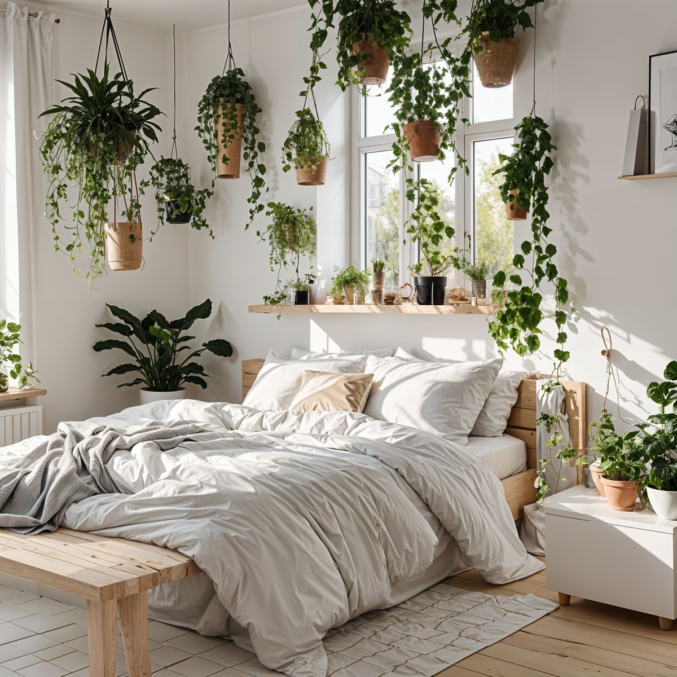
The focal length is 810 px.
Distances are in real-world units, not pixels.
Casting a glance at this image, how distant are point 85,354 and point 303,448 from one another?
8.30 feet

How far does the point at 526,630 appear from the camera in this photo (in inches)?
125

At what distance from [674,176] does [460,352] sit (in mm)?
1501

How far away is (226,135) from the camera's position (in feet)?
17.6

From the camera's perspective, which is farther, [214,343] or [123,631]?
[214,343]

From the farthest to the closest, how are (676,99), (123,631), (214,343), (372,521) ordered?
(214,343)
(676,99)
(372,521)
(123,631)

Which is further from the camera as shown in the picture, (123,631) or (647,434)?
(647,434)

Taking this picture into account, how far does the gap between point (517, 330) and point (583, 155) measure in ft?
3.08

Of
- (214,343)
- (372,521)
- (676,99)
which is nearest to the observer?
(372,521)

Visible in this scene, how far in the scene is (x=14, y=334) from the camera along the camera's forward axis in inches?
195

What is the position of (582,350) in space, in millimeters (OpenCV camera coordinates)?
(1246, 62, 4148)

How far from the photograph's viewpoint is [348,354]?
491 cm

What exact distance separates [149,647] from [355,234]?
3082 mm

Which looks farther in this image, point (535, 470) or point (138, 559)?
point (535, 470)

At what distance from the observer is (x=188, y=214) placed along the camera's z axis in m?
5.68

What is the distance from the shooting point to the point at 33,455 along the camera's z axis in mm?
3438

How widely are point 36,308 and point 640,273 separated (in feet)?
11.9

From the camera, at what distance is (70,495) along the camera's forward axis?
312 centimetres

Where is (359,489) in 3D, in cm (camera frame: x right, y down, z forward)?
(8, 60, 321)

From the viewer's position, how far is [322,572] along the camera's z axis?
2.89 m

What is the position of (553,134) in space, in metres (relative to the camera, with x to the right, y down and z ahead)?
(1.11, -1.05, 4.18)

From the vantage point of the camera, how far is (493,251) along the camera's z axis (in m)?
4.66

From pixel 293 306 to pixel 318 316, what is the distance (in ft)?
0.62
